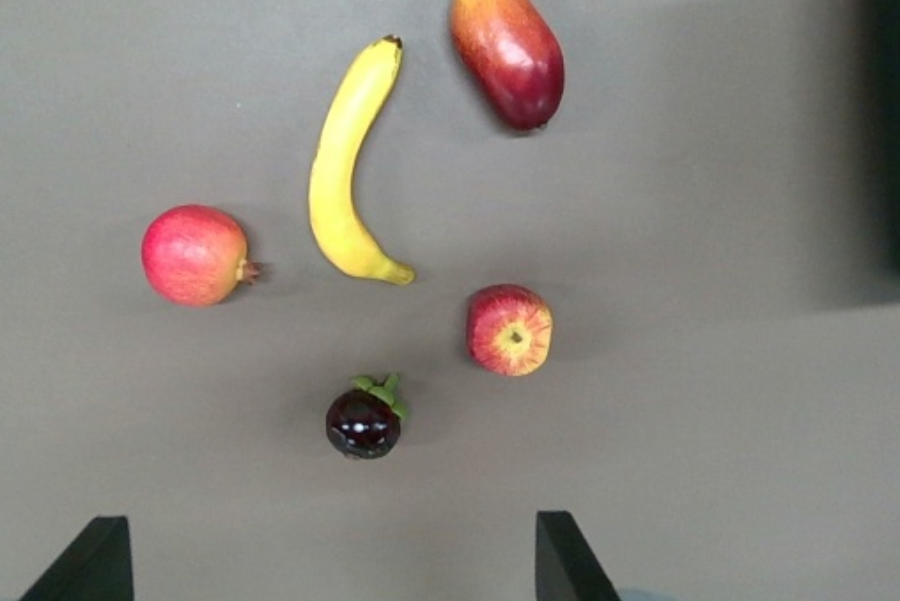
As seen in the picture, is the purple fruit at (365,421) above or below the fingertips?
In the picture, the purple fruit at (365,421) is above the fingertips.

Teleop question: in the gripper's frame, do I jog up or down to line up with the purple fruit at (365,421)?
It's down in the gripper's frame.

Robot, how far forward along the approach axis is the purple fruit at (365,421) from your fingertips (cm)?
Looks like 37 cm.

